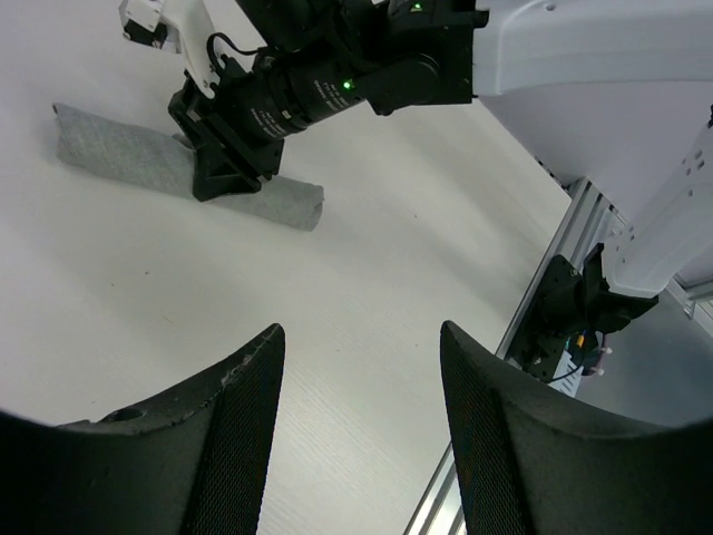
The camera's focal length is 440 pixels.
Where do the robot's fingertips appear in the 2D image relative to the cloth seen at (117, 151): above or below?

below

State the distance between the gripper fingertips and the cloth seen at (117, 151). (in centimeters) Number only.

35.8

